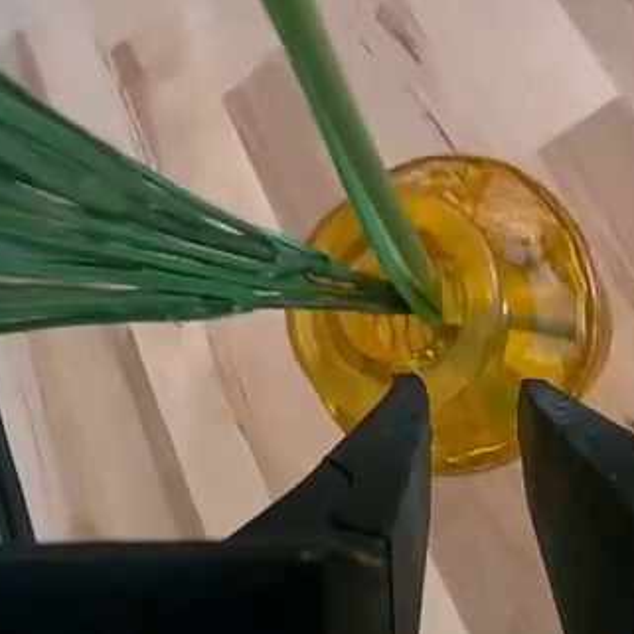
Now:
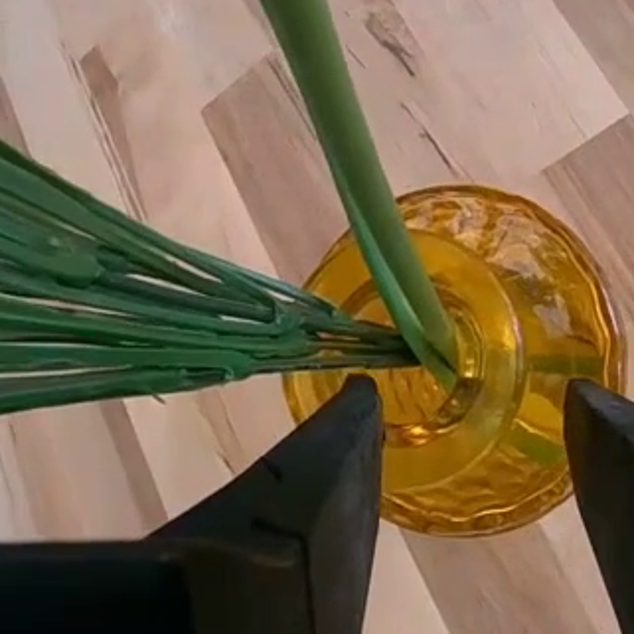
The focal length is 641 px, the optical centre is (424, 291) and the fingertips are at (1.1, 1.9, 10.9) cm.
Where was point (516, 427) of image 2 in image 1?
[499, 369]
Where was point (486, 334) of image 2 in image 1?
[470, 285]
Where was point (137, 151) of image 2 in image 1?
[162, 135]
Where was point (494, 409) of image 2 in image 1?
[478, 354]
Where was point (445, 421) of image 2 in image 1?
[432, 359]
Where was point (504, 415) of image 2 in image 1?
[487, 360]
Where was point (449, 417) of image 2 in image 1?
[436, 357]
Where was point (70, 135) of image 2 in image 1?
[100, 119]
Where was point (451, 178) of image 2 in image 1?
[448, 152]
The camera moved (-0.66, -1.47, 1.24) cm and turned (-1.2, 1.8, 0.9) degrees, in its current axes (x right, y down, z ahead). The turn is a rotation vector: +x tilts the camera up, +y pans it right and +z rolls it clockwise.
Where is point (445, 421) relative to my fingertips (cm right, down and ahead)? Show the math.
In image 1: (432, 359)
Lens distortion: small
With the camera's turn undone = (432, 359) rotated by (1.2, -1.8, -0.9) degrees = (413, 345)
Parallax in y = 345 - 421 = -76 px
Pixels from centre = 345 - 291 = 54 px
Depth = (focal length * move down - pixels from centre * move ahead) / parallax = (641 * (-1.47) - 54 * 1.24) / (-76) = (-942.27 - 66.96) / (-76) = -1009.23 / (-76) = 13.3 cm
Right of the camera = (x - centre x) * depth / focal length = (445 - 424) * 13.3 / 641 = 0.4 cm
Down from the camera = (y - centre y) * depth / focal length = (421 - 291) * 13.3 / 641 = 2.7 cm
Offset = (right, down, depth) - fingertips = (0.4, 2.7, 13.3) - (1.1, 1.9, 10.9) = (-0.7, 0.8, 2.4) cm
If I closed now, would that point be between the fingertips? no
